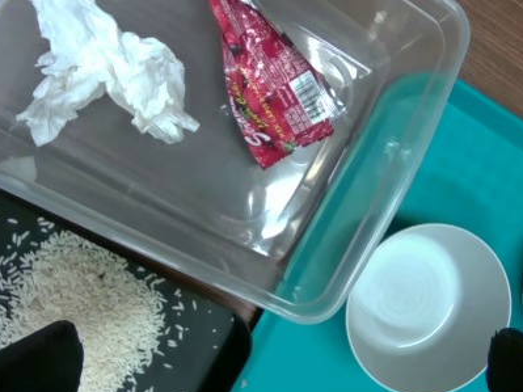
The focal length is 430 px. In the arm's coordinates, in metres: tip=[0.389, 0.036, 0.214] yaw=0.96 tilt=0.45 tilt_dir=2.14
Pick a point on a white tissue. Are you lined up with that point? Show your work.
White tissue: at (100, 60)
Where the gripper would land: (230, 229)
Gap right in the image ≈ -0.076 m
Gap up in the image ≈ 0.102 m
Image right, in the arm's axes = (cos(yaw), sin(yaw)) = (cos(0.96), sin(0.96)) = (0.574, 0.819)
Image up, in the arm's axes = (-sin(yaw), cos(yaw)) = (-0.819, 0.574)
Move = gap right × image right + gap up × image up = -0.076 × (0.574, 0.819) + 0.102 × (-0.819, 0.574) = (-0.127, -0.004) m
New position = tip + move = (0.389, 0.036) + (-0.127, -0.004) = (0.262, 0.032) m
Length of the move = √((-0.127)² + (-0.004)²) = 0.127 m
Lined up (within 0.02 m)? 0.127 ≥ 0.02, so no
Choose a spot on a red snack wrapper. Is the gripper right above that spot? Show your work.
Red snack wrapper: at (283, 104)
Where the gripper would land: (230, 229)
Gap right in the image ≈ 0.032 m
Gap up in the image ≈ 0.086 m
Image right, in the arm's axes = (cos(yaw), sin(yaw)) = (cos(0.96), sin(0.96)) = (0.574, 0.819)
Image up, in the arm's axes = (-sin(yaw), cos(yaw)) = (-0.819, 0.574)
Move = gap right × image right + gap up × image up = 0.032 × (0.574, 0.819) + 0.086 × (-0.819, 0.574) = (-0.052, 0.076) m
New position = tip + move = (0.389, 0.036) + (-0.052, 0.076) = (0.337, 0.112) m
Length of the move = √((-0.052)² + 0.076²) = 0.092 m
Lined up (within 0.02 m)? 0.092 ≥ 0.02, so no
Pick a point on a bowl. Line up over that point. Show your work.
Bowl: at (430, 296)
Where the gripper would land: (230, 229)
Gap right in the image ≈ 0.156 m
Gap up in the image ≈ -0.053 m
Image right, in the arm's axes = (cos(yaw), sin(yaw)) = (cos(0.96), sin(0.96)) = (0.574, 0.819)
Image up, in the arm's axes = (-sin(yaw), cos(yaw)) = (-0.819, 0.574)
Move = gap right × image right + gap up × image up = 0.156 × (0.574, 0.819) + (-0.053) × (-0.819, 0.574) = (0.133, 0.097) m
New position = tip + move = (0.389, 0.036) + (0.133, 0.097) = (0.522, 0.133) m
Length of the move = √(0.133² + 0.097²) = 0.165 m
Lined up before the move (within 0.02 m)? 0.165 ≥ 0.02, so no
